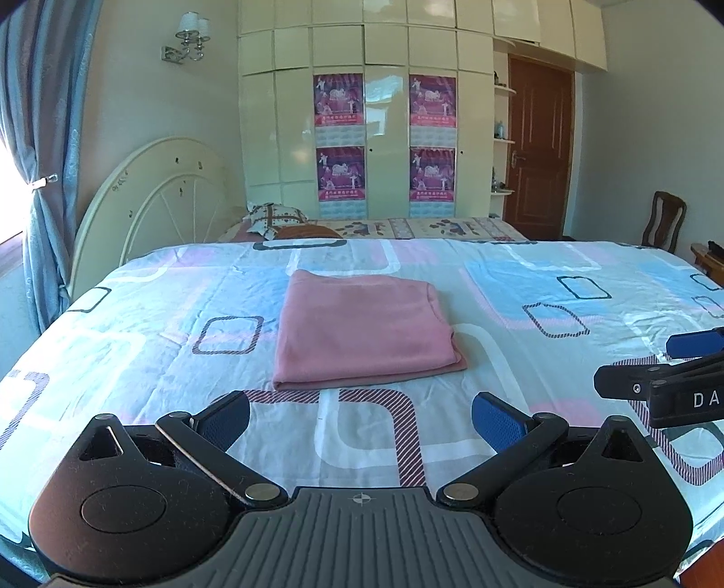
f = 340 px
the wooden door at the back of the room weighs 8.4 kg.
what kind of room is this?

it looks like a bedroom with tall built-in cupboards.

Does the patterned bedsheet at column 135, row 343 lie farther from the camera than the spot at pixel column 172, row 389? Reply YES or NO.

YES

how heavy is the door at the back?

8.4 kg

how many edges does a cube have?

twelve

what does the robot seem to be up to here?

it looks like it's folding or handling a piece of pink cloth.

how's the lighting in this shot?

bright, with daylight from the left

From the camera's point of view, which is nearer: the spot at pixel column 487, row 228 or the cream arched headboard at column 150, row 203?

I'd say the cream arched headboard at column 150, row 203.

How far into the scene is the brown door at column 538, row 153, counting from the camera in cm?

The brown door at column 538, row 153 sits about 291 centimetres away.

